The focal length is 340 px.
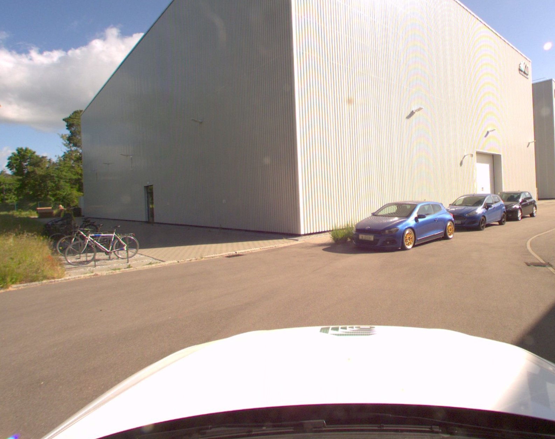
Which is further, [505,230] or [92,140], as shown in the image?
[92,140]

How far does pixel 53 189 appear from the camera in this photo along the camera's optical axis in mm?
80520

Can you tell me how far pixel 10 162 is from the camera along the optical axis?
81.9 metres

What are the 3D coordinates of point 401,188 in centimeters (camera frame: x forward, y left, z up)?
(1695, -654, 161)

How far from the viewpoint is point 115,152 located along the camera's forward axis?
36.7 meters

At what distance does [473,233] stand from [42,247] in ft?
45.1

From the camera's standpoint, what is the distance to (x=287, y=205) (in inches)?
545

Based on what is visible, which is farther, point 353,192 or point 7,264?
point 353,192

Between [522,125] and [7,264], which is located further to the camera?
[522,125]

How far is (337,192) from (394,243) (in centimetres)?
569

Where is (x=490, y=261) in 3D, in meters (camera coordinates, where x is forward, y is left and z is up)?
(7.21, -4.97, -0.98)

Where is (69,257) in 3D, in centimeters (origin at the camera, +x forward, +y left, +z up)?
(1267, 652, -116)

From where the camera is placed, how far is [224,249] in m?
11.6

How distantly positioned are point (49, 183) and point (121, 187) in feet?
171

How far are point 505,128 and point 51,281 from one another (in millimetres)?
30428

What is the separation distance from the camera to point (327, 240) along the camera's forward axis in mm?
12142

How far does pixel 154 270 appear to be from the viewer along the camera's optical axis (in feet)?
29.0

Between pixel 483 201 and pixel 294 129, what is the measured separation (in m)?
8.36

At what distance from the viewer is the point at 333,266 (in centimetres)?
753

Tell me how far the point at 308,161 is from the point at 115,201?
29.7 metres

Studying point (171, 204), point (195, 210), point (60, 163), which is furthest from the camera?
point (60, 163)

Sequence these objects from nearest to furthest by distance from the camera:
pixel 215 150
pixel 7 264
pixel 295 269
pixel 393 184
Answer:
pixel 295 269 → pixel 7 264 → pixel 393 184 → pixel 215 150

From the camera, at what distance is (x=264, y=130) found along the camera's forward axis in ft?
48.6
